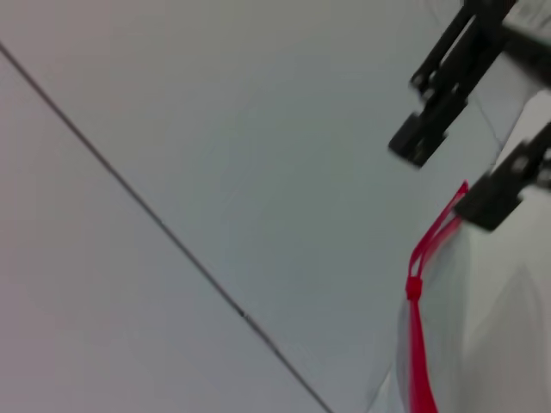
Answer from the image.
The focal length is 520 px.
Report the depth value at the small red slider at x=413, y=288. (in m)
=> 0.496
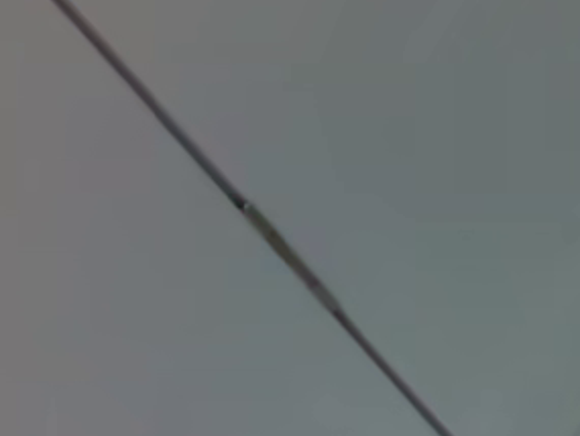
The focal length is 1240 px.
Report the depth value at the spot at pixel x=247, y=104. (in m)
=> 0.356
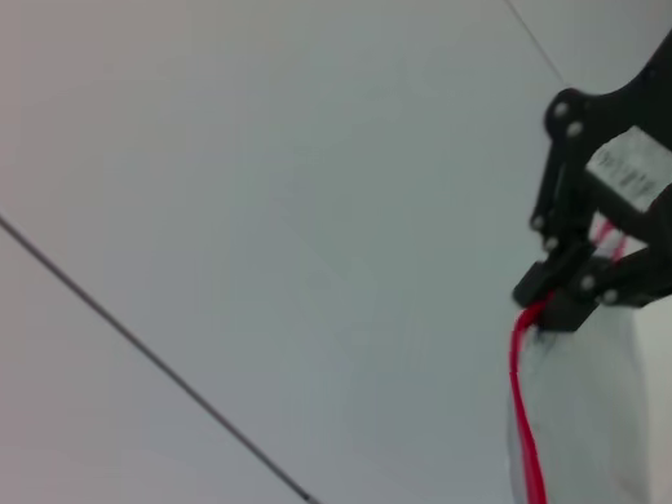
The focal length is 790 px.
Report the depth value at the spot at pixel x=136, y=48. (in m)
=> 0.395
